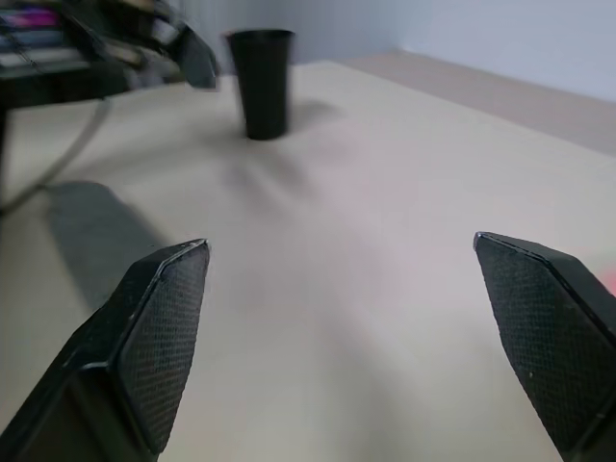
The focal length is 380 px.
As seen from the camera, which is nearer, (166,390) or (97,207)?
(166,390)

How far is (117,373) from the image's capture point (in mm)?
56

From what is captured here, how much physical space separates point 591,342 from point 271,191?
0.323 metres

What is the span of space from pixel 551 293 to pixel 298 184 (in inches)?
12.52

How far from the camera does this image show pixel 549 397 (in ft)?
0.232

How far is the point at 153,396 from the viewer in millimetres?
65

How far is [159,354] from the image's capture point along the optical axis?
0.068 meters

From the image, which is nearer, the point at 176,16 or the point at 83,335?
the point at 83,335

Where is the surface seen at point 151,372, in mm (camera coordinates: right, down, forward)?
(-26, 25, 65)

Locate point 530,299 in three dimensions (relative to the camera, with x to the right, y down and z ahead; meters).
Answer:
(0.046, 0.014, 0.076)

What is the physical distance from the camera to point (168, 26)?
0.978 feet

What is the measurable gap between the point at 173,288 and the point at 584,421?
7.6 cm

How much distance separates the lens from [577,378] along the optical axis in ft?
0.208

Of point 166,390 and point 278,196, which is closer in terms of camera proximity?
point 166,390

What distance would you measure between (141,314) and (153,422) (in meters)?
0.019

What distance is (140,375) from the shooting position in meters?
0.061

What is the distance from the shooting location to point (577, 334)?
64 mm

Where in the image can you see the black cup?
[262, 81]
